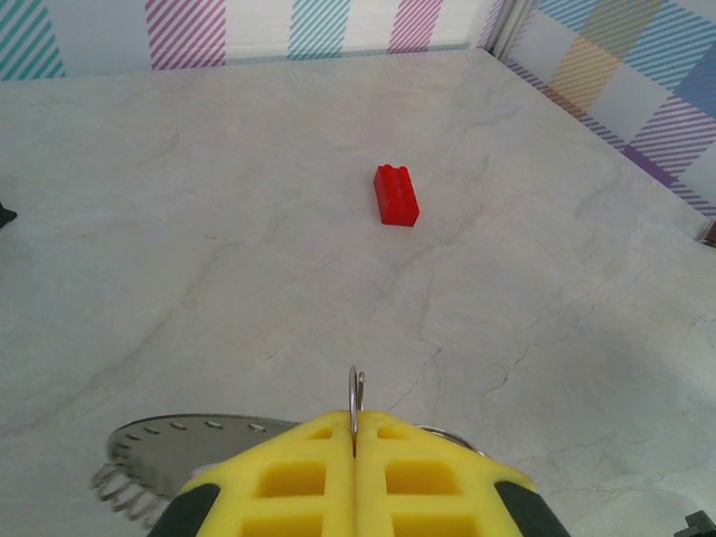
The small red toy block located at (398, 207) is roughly 36mm across.
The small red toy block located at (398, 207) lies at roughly 404mm from the camera.
